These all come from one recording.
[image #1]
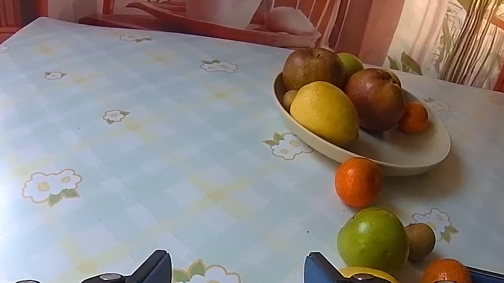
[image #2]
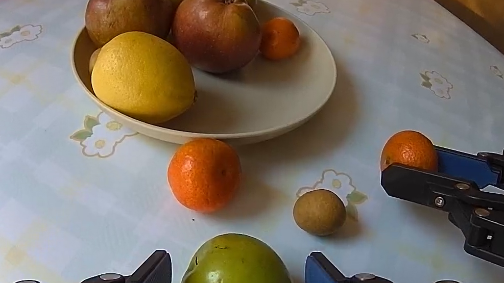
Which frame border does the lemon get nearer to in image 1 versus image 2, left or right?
right

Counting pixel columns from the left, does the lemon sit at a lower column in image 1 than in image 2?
no

